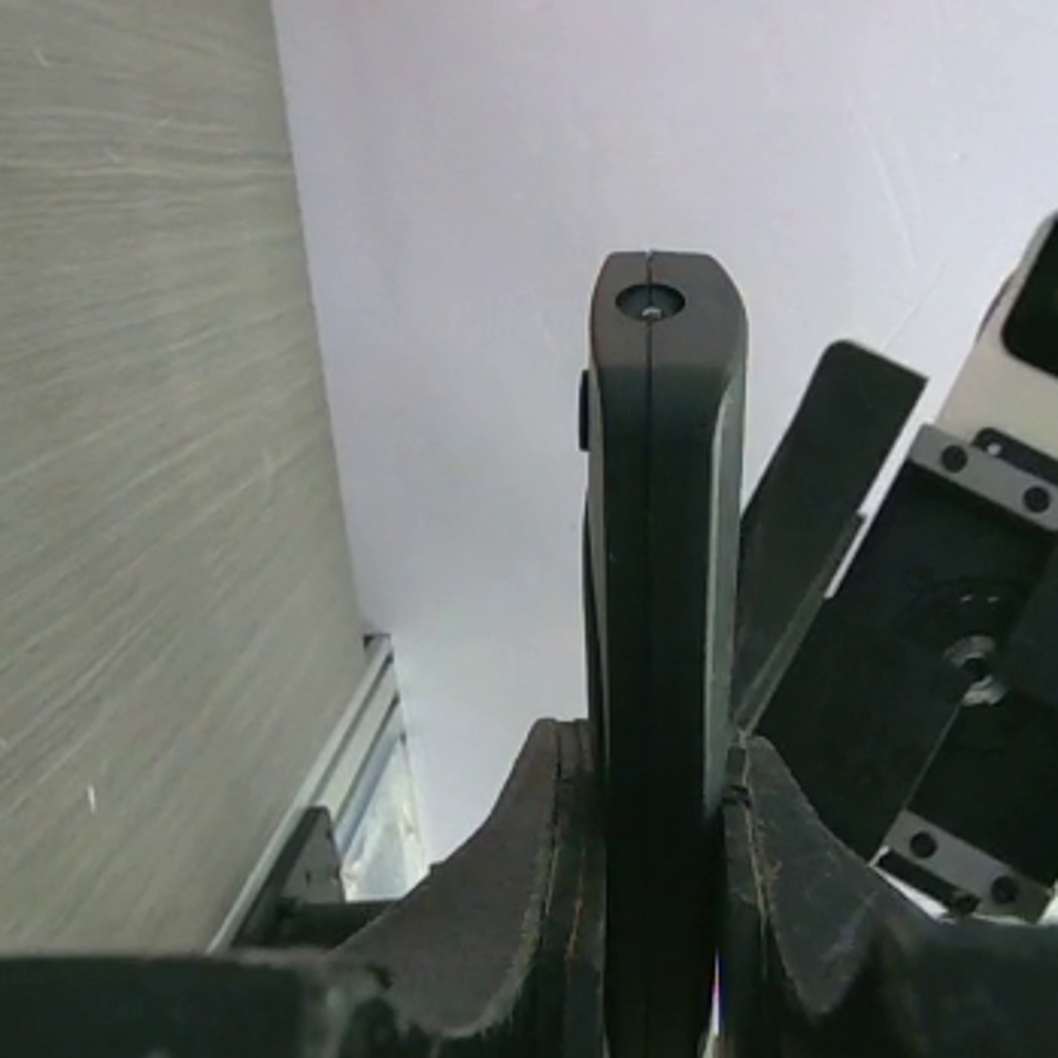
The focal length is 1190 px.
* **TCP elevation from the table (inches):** 7.1
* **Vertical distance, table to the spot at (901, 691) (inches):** 9.1
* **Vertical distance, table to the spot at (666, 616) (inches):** 7.2
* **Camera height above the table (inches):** 7.1
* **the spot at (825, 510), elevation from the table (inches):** 8.5
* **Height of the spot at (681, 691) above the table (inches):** 7.2
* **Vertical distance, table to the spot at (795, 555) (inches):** 8.2
